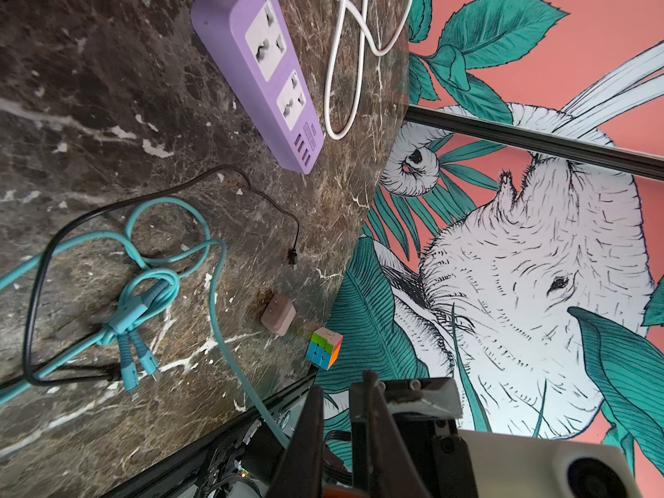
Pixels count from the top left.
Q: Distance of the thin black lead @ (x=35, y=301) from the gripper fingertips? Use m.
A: 0.151 metres
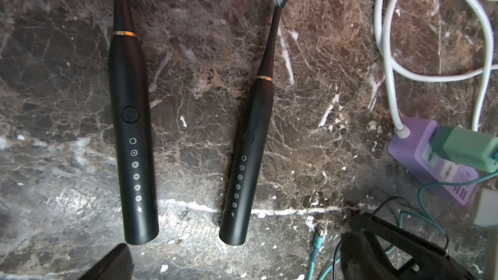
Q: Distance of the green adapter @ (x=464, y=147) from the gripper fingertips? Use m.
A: 0.270 metres
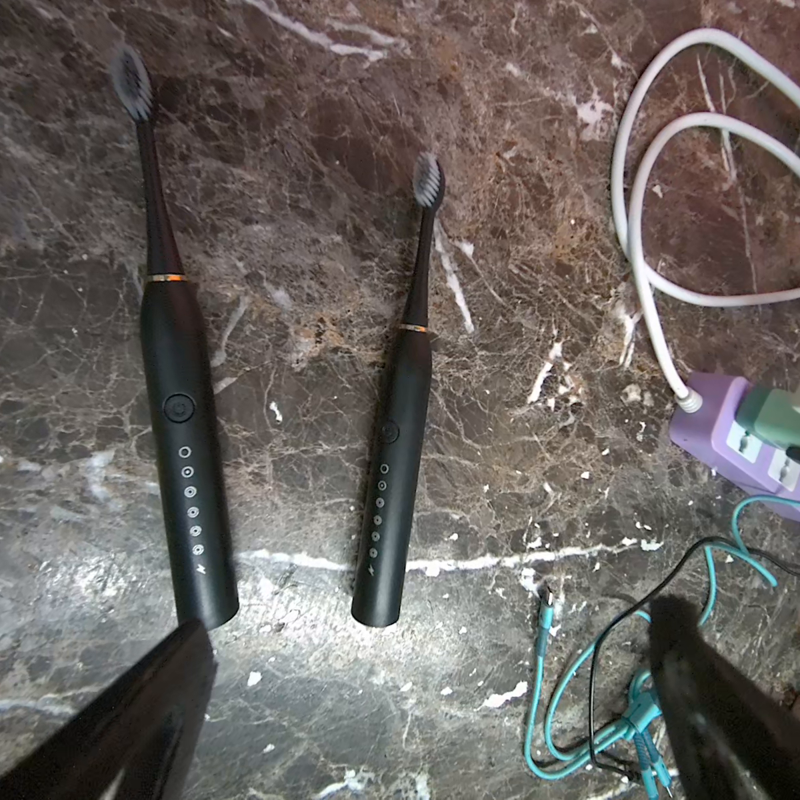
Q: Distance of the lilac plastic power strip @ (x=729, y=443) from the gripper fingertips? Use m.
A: 0.272 metres
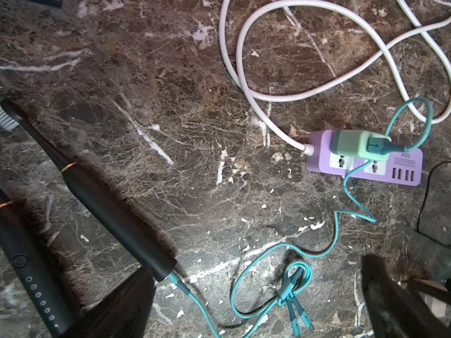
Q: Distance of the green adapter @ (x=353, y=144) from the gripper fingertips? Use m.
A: 0.168 metres
